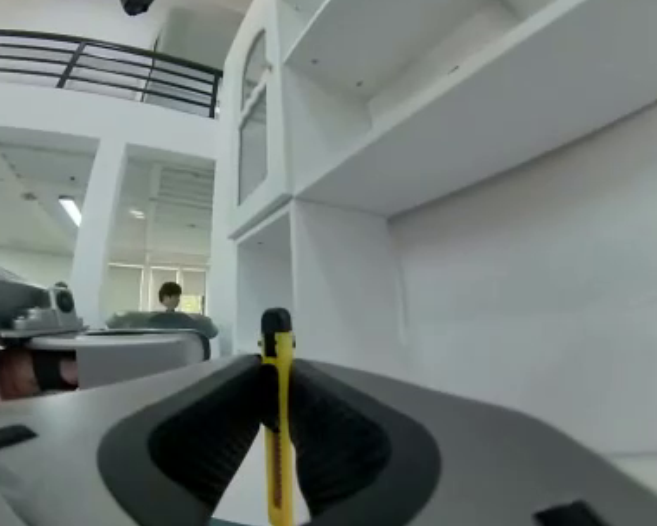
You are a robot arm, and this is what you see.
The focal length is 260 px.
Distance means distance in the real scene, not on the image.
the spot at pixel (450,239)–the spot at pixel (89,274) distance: 1.87 meters
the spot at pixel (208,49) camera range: 2.55 meters
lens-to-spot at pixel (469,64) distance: 0.17 meters
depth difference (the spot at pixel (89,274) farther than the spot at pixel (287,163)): 0.84 meters
